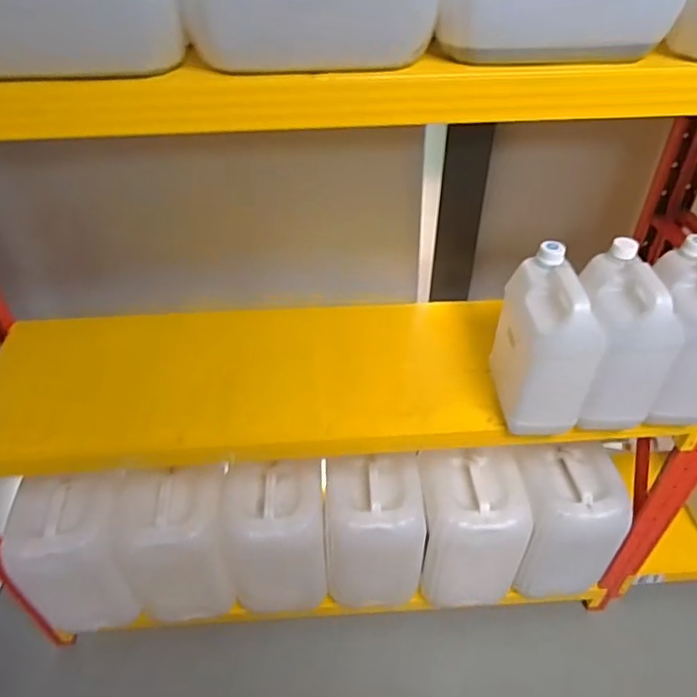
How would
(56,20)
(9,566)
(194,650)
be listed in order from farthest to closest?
(194,650)
(9,566)
(56,20)

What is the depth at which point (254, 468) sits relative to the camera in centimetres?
128.0

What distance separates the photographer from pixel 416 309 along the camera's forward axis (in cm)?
134.1

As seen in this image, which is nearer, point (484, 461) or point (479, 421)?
point (479, 421)

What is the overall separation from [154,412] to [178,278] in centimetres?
47.6

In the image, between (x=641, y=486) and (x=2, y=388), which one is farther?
(x=641, y=486)

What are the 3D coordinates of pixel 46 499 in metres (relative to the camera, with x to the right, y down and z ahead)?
(-0.675, 0.337, 1.243)

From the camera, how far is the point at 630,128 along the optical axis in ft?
3.953

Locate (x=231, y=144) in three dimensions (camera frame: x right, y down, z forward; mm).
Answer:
(-276, -479, 1309)

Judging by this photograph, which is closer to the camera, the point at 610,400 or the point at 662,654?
the point at 610,400

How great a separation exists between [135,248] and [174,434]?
0.524m

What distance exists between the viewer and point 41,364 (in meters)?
0.987

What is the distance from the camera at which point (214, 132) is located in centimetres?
128.3

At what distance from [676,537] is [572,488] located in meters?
0.561

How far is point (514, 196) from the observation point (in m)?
1.274

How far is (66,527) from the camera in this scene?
3.965ft

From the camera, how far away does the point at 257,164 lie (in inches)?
53.75

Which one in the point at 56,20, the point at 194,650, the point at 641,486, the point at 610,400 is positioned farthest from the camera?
the point at 194,650

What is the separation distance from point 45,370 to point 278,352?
1.507 feet

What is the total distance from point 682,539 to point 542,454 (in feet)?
1.929

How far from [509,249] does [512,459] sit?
0.500 m

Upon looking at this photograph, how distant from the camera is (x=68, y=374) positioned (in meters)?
1.012

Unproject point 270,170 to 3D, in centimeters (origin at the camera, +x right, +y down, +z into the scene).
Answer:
(-19.4, -44.3, 138.7)
